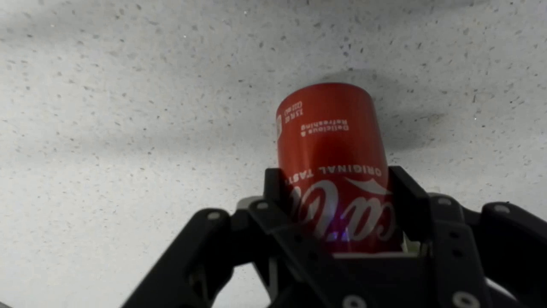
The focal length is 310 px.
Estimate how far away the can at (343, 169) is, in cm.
15.2
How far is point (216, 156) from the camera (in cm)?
22.4
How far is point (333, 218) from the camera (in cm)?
13.4
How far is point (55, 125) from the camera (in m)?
0.207
